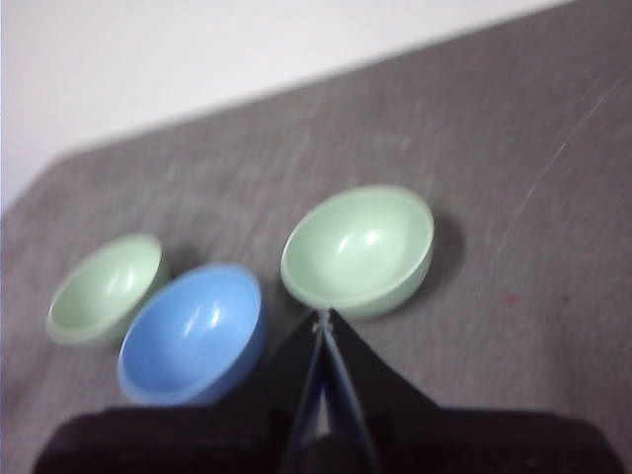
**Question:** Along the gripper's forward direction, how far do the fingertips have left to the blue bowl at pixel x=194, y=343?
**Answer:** The remaining forward travel before the fingers are even with the blue bowl at pixel x=194, y=343 is 256 millimeters.

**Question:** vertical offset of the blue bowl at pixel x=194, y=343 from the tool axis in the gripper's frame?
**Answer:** The gripper's vertical error to the blue bowl at pixel x=194, y=343, expressed in its own frame, is 186 millimeters down.

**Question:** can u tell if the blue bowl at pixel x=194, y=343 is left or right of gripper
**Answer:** From the hand's current position, the blue bowl at pixel x=194, y=343 is to the left.

